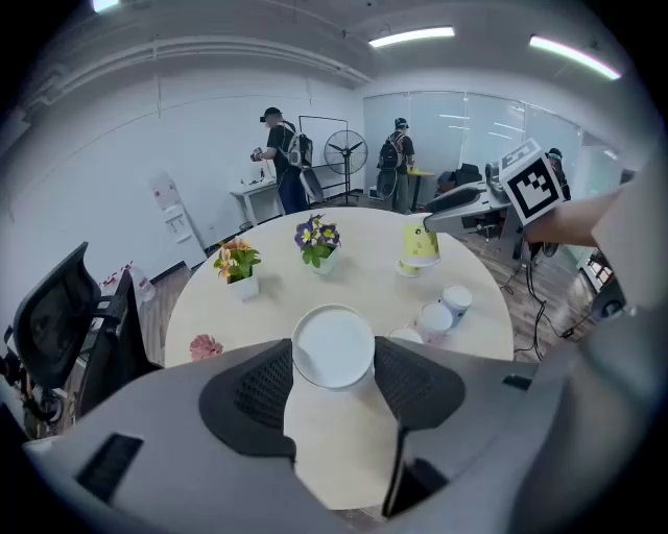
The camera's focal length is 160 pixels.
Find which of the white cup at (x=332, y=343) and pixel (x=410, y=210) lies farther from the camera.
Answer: Pixel (x=410, y=210) is farther.
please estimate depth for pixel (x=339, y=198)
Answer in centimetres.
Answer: It's 340.3 centimetres away.
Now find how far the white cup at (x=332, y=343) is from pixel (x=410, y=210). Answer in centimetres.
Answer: roughly 324.6 centimetres
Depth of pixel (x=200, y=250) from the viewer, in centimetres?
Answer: About 179.5 centimetres from the camera.
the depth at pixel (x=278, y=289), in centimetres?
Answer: 39.1 centimetres from the camera.
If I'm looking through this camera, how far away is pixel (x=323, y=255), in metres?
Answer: The camera is 0.339 metres from pixel (x=323, y=255).
